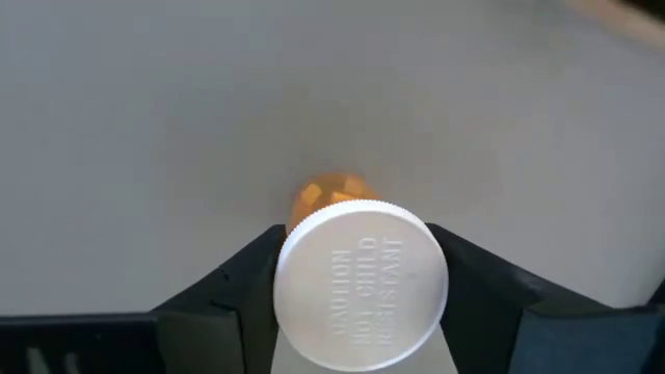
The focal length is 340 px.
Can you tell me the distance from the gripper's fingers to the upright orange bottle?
Around 0.030 meters.
